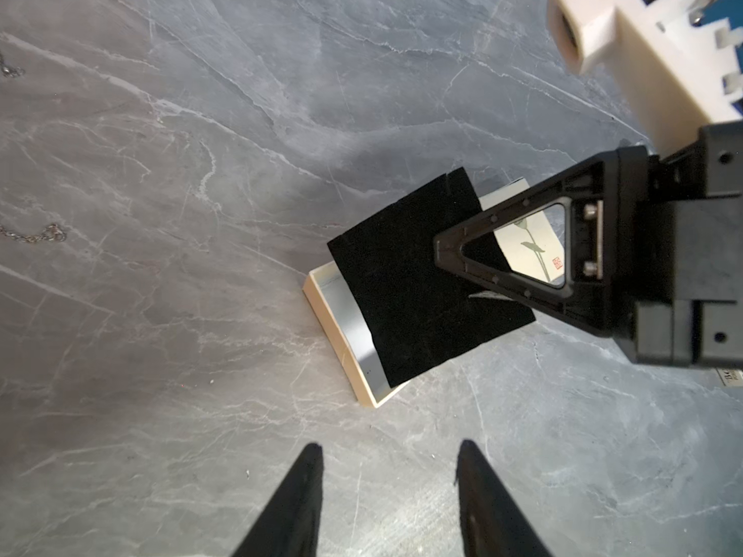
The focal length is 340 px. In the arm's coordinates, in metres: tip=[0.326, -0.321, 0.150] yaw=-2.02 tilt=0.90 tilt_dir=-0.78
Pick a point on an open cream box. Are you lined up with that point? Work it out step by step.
Open cream box: pixel (333, 305)
Spot straight below the gripper: (312, 429)
Gap right in the image ≈ 0.001 m
Gap up in the image ≈ 0.066 m
Image right, in the arm's axes = (cos(yaw), sin(yaw)) = (cos(-2.02), sin(-2.02)) = (-0.434, -0.901)
Image up, in the arm's axes = (-sin(yaw), cos(yaw)) = (0.901, -0.434)
Move = gap right × image right + gap up × image up = 0.001 × (-0.434, -0.901) + 0.066 × (0.901, -0.434) = (0.059, -0.030) m
Goal = tip + move = (0.326, -0.321) + (0.059, -0.030) = (0.385, -0.351) m
Distance to move = √(0.059² + (-0.030)²) = 0.066 m
Lined up (within 0.02 m)? 0.066 ≥ 0.02, so no
